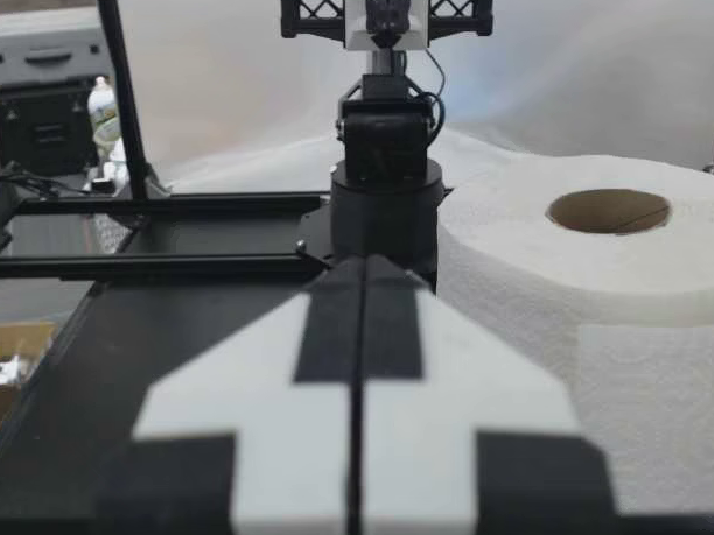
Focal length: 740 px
Pixel (203, 343) and pixel (127, 415): which one is nearer to the camera?
Answer: pixel (127, 415)
what is distance of pixel (55, 371) to the camera
[centimetres] Just the number.
Answer: 66.2
Tell me how far into the scene pixel (244, 199) sits, measured from the camera. [centimetres] Just the number.
Answer: 99.8
